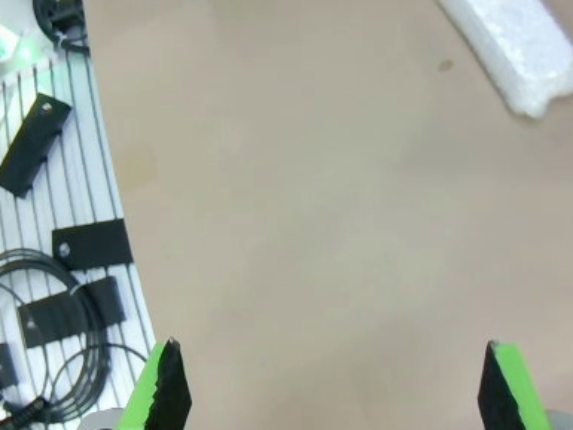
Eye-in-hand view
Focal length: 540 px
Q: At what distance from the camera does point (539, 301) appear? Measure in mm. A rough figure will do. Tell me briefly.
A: The camera is separated from point (539, 301) by 456mm.
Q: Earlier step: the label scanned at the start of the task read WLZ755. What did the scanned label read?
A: The scanned label read WLZ755.
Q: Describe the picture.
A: A gripper with green and black fingertips is over a tan surface, with a white foam-like block at the top right and a coiled black cable and black rectangular pieces on a striped white surface at the left.
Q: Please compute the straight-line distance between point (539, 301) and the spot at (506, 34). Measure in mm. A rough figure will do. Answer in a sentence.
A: The straight-line distance between point (539, 301) and the spot at (506, 34) is 252mm.
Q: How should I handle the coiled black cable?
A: Lift it gently, keeping the coil together.
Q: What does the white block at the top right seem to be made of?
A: It looks like white plastic foam.
